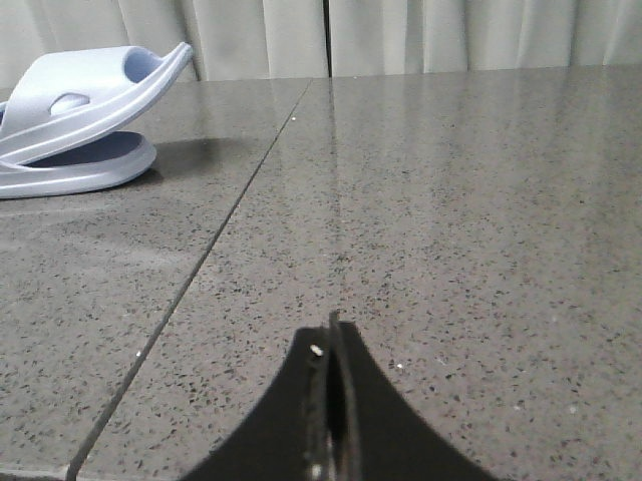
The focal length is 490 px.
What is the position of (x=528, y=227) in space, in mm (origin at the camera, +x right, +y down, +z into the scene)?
(129, -1, 304)

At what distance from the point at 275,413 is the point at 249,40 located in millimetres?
715

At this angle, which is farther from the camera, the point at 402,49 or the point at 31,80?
the point at 402,49

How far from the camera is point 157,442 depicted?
186mm

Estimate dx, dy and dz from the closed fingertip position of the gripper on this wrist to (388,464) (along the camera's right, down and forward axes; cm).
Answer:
(0.6, -0.2, -5.3)

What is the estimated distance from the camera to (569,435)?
176 mm

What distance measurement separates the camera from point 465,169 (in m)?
0.390

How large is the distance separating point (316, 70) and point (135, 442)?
0.619 meters

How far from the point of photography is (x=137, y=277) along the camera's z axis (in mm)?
287

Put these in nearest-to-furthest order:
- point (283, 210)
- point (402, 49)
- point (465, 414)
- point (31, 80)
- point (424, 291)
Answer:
1. point (465, 414)
2. point (424, 291)
3. point (283, 210)
4. point (31, 80)
5. point (402, 49)

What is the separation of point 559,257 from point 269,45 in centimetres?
55.5

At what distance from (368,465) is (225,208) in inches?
12.07

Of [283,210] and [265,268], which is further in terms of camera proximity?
[283,210]

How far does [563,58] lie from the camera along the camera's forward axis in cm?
67.4

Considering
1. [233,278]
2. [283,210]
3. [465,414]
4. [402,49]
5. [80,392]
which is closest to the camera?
[465,414]

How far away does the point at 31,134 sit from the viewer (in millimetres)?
374

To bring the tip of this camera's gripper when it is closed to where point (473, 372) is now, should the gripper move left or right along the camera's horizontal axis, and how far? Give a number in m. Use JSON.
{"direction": "right", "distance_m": 0.061}

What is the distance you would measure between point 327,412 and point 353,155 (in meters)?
0.353

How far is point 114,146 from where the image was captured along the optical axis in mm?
409

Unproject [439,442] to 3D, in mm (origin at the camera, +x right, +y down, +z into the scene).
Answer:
(17, 30, 69)

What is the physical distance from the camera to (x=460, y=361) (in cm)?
21.1

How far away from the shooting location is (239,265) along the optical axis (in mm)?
290

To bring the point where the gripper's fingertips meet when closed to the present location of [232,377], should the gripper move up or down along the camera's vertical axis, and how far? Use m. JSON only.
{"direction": "down", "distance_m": 0.032}

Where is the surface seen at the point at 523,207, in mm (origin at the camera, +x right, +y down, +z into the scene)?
(136, -14, 328)

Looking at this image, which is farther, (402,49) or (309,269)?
(402,49)

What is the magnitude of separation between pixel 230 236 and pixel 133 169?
136mm

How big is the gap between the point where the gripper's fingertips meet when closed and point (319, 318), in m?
0.127
